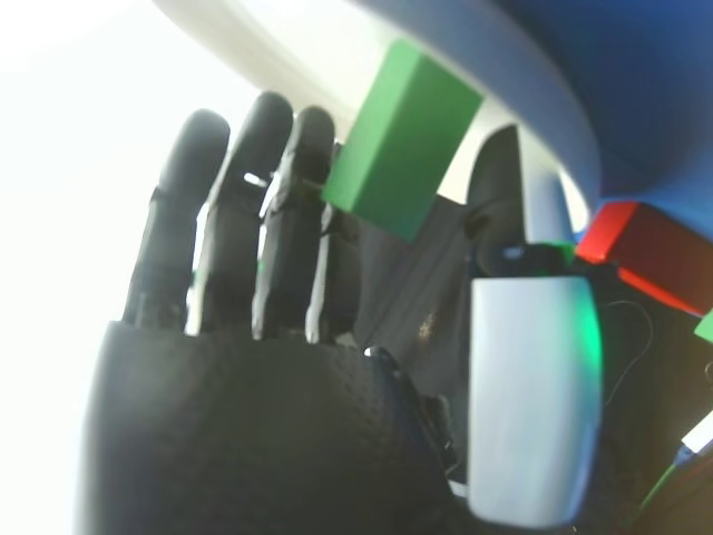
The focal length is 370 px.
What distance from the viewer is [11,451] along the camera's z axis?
1.242ft

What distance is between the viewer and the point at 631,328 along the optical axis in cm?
58.4

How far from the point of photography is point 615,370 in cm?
59.5

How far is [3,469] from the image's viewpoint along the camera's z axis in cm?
37.8

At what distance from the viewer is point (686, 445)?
52.1cm

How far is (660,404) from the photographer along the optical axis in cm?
54.9
